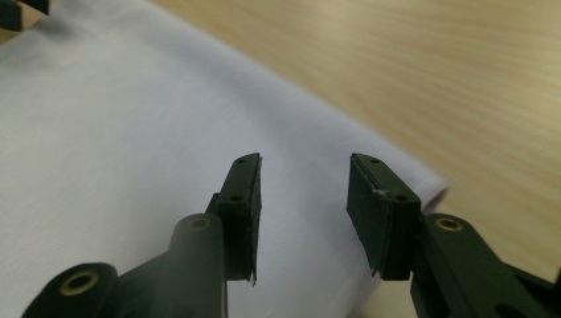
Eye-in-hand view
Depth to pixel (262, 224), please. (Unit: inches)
approx. 5.8 in
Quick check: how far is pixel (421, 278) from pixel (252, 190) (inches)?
approx. 1.9 in
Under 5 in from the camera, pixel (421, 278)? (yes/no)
yes
